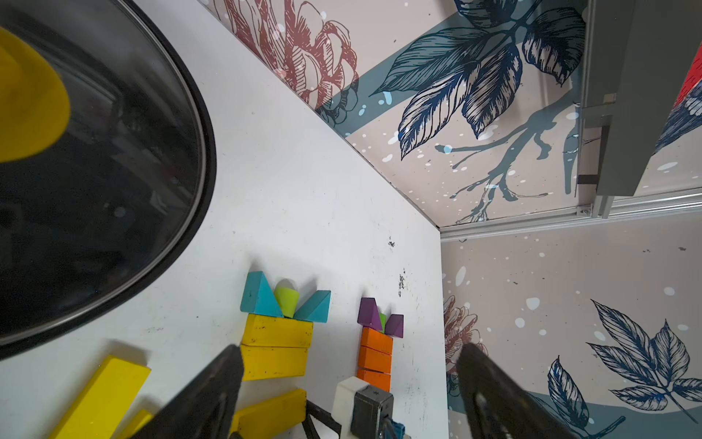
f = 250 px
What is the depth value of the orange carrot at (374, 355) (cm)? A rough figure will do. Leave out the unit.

43

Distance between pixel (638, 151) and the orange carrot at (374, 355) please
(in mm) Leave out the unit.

428

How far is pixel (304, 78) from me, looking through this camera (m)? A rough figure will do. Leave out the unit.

0.41

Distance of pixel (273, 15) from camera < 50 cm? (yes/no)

yes

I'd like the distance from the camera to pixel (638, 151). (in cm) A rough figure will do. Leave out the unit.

26

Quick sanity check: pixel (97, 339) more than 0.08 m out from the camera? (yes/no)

yes

